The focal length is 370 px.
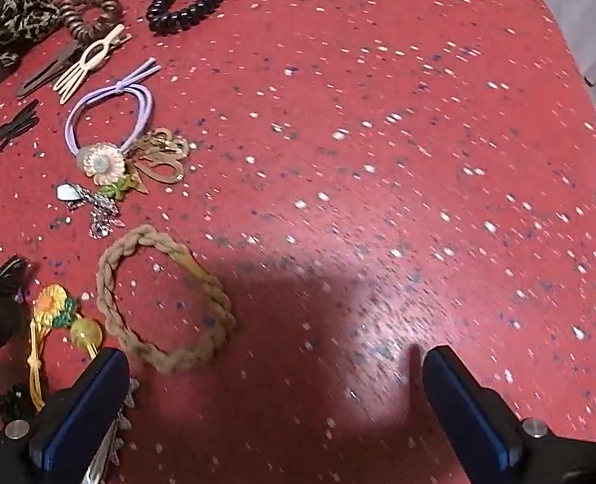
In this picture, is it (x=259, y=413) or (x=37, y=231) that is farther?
(x=37, y=231)

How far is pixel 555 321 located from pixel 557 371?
0.02 meters

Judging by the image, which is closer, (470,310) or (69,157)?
(470,310)

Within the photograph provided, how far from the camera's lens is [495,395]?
0.08 m

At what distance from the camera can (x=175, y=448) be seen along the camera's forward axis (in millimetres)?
121

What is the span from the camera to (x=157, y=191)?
14.6 cm

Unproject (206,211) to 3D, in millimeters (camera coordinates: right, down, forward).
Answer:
(-36, -12, 142)

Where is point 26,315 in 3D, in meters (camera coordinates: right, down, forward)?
(-0.128, 0.034, 0.137)

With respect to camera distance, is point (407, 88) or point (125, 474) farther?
point (407, 88)

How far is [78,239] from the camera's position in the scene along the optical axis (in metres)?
0.14

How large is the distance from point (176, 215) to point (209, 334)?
0.05 metres

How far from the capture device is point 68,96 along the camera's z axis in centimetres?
16.2

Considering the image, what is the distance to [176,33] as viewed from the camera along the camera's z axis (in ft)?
0.55

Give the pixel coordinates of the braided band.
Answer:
[165, 298]

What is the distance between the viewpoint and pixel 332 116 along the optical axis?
0.490 feet

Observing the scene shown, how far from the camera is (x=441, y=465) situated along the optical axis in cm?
11.4

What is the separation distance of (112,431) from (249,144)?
0.13 meters

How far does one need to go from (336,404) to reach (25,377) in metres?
0.14
